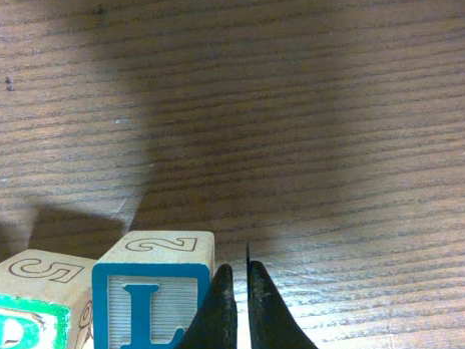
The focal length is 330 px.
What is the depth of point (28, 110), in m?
0.11
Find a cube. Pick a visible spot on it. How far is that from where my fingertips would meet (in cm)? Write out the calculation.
Where the fingertips would meet: at (233, 293), depth ≈ 9.5 cm
Cube: at (153, 271), depth ≈ 8.1 cm
Forward = object depth - fingertip depth = 8.1 - 9.5 = -1.4 cm
Right of the fingertips ≈ -2.0 cm
Down from the fingertips ≈ -1.1 cm
Straight-line distance = sqrt(forward^2 + right^2 + down^2) = sqrt((-1.4)^2 + (-2.0)^2 + (-1.1)^2) = 2.7 cm
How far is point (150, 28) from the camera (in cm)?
10.5
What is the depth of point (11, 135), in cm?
10.7
